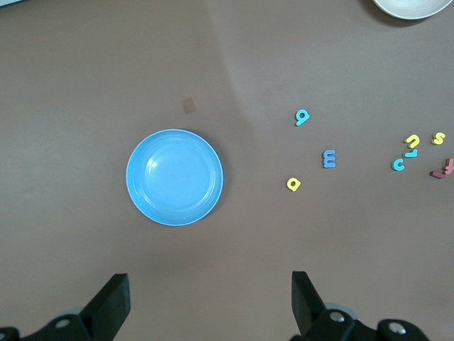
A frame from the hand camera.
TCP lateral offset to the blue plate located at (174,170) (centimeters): 10.6 to the left
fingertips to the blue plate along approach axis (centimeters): 41.6
